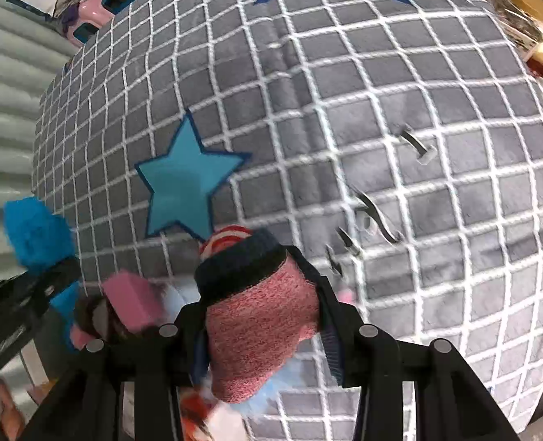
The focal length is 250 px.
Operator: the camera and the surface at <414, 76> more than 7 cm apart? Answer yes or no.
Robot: yes
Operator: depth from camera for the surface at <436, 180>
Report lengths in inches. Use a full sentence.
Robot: The estimated depth of the surface at <436, 180> from the camera is 6.7 in.
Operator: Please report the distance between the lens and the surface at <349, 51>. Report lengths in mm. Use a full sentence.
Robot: From where the picture was taken, the surface at <349, 51> is about 185 mm away.
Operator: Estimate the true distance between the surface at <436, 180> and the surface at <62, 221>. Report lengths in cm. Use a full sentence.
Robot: The surface at <436, 180> and the surface at <62, 221> sit about 32.0 cm from each other.
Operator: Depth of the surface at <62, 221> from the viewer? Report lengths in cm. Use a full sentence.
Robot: From the viewpoint of this photo, the surface at <62, 221> is 17.0 cm away.
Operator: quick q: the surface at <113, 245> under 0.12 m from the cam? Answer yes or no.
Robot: no
